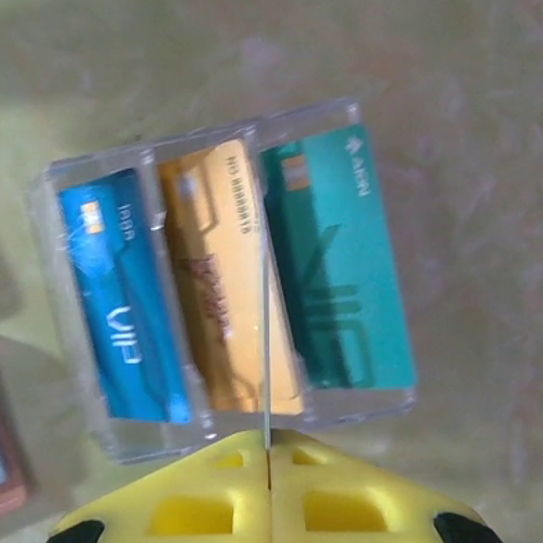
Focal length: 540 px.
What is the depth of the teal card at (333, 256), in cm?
17.7
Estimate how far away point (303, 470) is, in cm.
7.5
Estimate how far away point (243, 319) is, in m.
0.18
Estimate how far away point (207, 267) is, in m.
0.19
